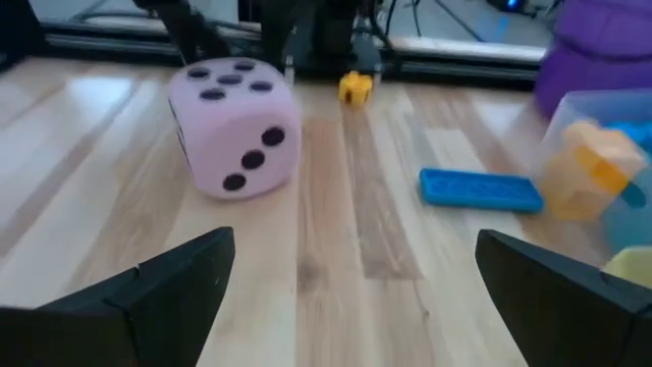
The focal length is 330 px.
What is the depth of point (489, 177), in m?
0.282
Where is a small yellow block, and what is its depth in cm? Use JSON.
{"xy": [355, 89], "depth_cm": 36.9}
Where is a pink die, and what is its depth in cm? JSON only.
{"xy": [234, 124], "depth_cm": 20.7}
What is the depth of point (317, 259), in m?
0.221
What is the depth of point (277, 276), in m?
0.209
